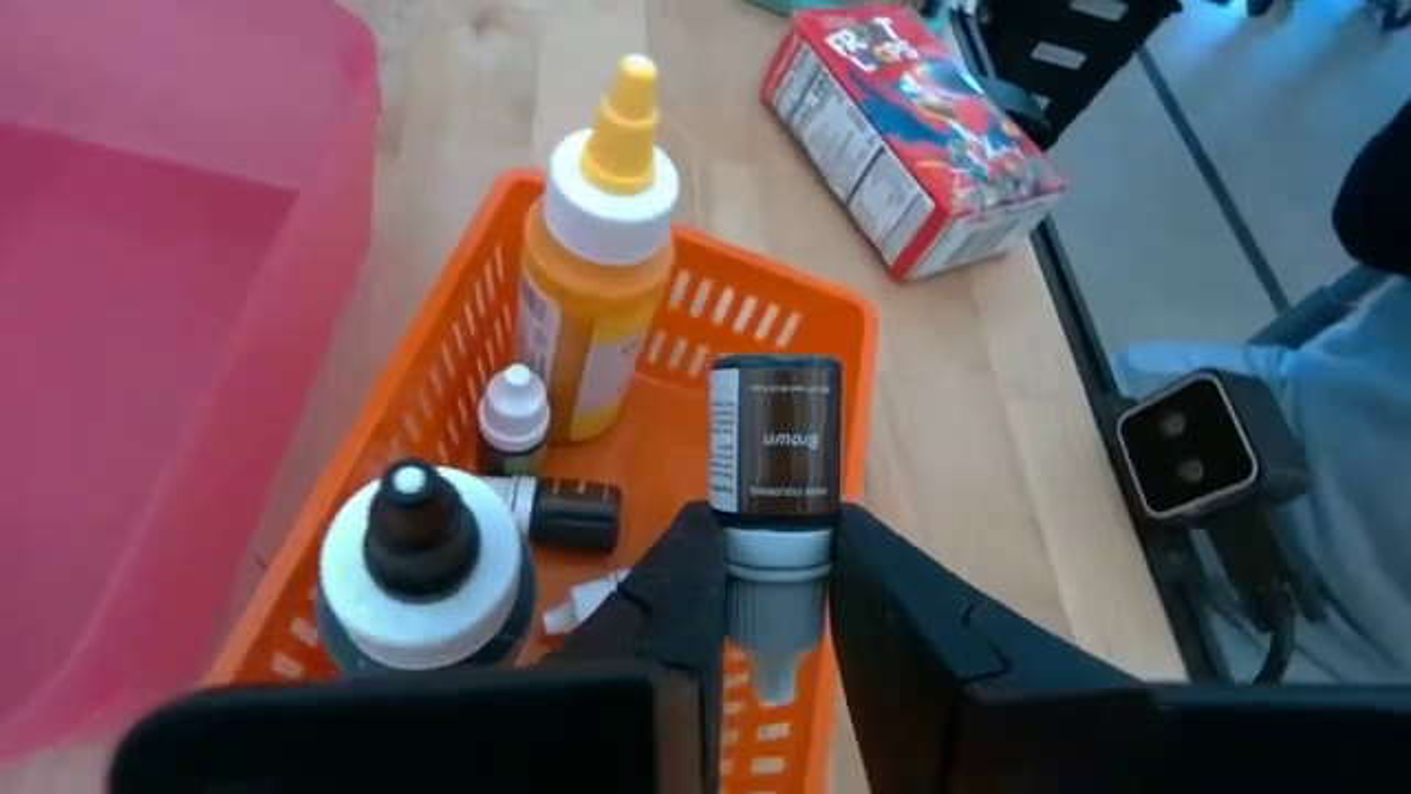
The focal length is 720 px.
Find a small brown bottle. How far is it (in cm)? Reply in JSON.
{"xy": [777, 442], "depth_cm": 9.5}
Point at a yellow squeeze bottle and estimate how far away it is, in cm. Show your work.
Location: (596, 287)
Edge pixels: (524, 244), (673, 254)
Size in pixels = √((673 - 524)² + (254 - 244)²) = 149 px
Real size ≈ 3.2 cm
Distance = focal length · real size / size in pixels = 720 · 3.2 / 149 = 15.5 cm
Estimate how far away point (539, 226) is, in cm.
15.1
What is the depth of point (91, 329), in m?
0.198
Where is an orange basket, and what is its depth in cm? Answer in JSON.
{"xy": [759, 298], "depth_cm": 21.2}
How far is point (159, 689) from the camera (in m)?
0.144
